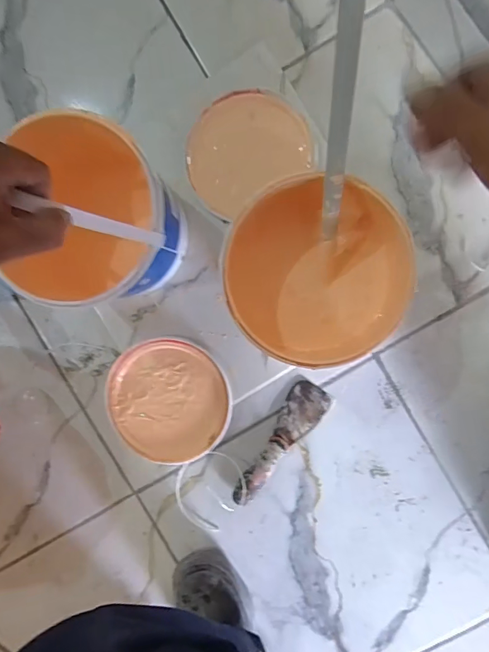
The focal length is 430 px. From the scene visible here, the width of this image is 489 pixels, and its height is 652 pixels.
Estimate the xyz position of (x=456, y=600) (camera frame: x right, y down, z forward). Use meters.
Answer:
(0.298, 0.385, 0.601)

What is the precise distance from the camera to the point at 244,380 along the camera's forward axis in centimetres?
60.4

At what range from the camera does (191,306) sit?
0.60m

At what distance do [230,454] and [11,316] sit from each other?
0.38 meters

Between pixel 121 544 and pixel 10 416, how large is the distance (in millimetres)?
252

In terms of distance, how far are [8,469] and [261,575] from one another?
1.322 feet

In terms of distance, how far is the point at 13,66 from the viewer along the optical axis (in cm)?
61.1

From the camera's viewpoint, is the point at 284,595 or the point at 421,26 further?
the point at 284,595

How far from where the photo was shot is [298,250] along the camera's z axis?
0.47m

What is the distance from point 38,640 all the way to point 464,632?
0.60m

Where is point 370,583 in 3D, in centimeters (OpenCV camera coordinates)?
(17.8, 36.5, 60.7)

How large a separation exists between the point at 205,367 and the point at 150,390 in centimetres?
8.9

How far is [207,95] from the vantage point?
594 mm

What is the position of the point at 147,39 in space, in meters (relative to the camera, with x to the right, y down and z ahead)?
(-0.136, -0.399, 0.597)

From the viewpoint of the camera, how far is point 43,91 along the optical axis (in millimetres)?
614

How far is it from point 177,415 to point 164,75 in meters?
0.48

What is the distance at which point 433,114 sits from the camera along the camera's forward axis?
26.3 cm

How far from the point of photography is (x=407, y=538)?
0.60 m

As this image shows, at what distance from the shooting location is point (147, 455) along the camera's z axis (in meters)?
0.62
